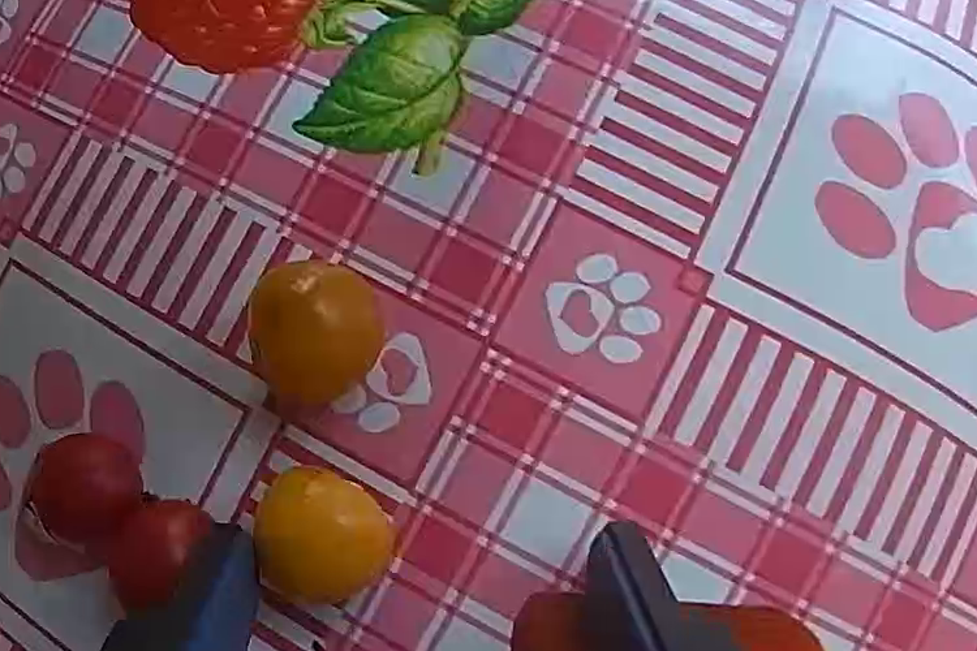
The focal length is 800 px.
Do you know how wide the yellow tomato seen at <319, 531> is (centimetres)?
2.2 cm
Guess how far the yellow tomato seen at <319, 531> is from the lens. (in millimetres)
118 mm
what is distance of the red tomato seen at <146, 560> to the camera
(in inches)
4.9 in
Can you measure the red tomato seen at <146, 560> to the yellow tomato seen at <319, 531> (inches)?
1.3 in
